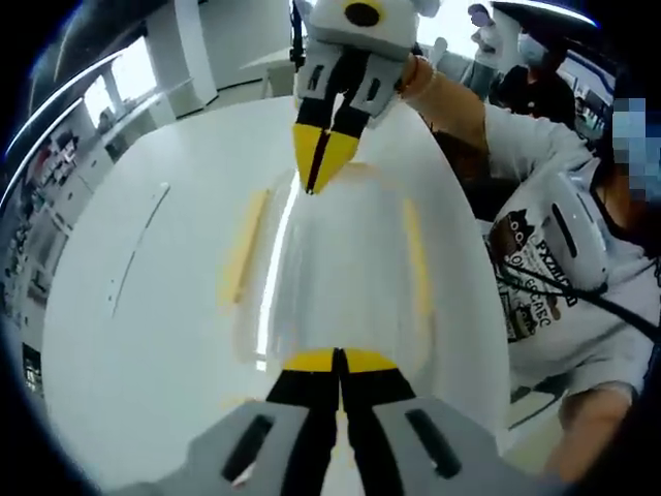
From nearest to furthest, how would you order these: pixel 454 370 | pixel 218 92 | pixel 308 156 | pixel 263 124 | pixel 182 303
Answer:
pixel 308 156, pixel 454 370, pixel 182 303, pixel 263 124, pixel 218 92

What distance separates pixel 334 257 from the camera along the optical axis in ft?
0.822

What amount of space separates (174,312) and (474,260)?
0.391m

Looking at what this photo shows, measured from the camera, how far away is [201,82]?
2513mm

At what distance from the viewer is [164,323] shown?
0.203 metres

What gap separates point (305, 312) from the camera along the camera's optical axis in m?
0.216

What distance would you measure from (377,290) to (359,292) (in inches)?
0.75

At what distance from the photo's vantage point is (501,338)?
182 mm

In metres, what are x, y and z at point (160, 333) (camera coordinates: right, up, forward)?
(-0.224, -0.110, 0.195)

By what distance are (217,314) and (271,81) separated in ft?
7.997

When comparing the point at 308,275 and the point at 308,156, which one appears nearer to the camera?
the point at 308,156

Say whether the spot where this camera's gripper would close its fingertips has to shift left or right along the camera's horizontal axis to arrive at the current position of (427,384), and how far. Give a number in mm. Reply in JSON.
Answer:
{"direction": "right", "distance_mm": 92}

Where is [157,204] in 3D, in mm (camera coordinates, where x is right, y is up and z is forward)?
(-361, 87, 327)

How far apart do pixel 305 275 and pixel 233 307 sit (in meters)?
0.090

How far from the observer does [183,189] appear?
341 mm

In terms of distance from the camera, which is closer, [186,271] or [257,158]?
[186,271]

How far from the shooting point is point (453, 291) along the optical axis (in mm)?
220

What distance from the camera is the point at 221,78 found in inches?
122.70

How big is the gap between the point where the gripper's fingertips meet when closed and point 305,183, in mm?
97

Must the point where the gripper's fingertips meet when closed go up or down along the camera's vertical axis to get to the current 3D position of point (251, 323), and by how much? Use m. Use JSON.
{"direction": "down", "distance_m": 0.031}

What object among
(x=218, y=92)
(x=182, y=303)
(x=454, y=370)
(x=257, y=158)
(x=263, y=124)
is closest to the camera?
(x=454, y=370)

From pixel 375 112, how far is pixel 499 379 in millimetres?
289

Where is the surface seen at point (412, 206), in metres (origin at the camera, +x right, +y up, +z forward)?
(0.109, 0.057, 0.291)

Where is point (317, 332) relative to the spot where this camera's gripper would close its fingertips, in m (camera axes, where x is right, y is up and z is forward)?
(-0.015, -0.034, 0.080)

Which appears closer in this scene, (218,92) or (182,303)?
(182,303)

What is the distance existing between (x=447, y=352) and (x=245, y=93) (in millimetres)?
4297

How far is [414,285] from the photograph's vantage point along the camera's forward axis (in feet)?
0.746
